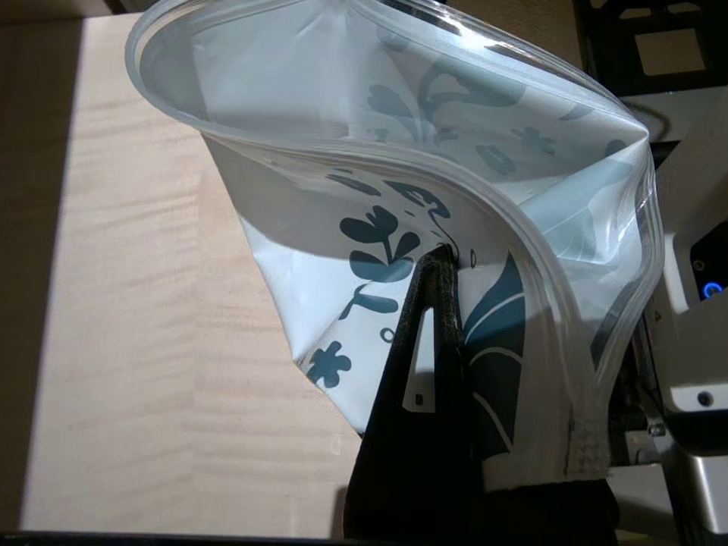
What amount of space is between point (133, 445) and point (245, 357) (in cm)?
6.7

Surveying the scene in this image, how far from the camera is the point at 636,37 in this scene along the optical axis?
464mm

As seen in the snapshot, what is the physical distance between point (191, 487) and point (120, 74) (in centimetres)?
25.6

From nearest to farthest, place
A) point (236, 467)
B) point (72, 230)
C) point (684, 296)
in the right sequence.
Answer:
point (236, 467)
point (72, 230)
point (684, 296)

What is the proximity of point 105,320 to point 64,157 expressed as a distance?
11.0 centimetres

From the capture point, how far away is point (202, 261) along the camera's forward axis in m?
0.280

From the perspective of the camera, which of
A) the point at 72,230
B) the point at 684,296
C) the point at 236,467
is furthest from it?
the point at 684,296

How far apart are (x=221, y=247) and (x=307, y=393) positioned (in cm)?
9.5

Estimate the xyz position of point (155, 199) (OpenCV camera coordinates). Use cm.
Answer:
(-12.0, -4.3, 29.6)

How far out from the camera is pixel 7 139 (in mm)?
322

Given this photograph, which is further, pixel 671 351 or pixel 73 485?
pixel 671 351

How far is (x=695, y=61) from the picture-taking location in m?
0.447

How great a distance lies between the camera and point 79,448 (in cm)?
25.5

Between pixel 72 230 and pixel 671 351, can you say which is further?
pixel 671 351

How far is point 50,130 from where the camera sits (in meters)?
0.320

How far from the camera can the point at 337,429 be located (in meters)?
0.243

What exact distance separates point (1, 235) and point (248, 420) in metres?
0.183

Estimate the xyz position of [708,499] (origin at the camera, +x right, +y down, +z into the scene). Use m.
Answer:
(0.246, 0.162, 0.324)

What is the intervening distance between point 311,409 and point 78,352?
0.421 feet

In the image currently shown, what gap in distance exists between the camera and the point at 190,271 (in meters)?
0.279

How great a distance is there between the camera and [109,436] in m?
0.255

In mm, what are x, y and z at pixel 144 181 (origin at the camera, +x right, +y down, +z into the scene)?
(-128, -53, 301)

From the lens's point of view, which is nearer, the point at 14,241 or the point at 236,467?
the point at 236,467
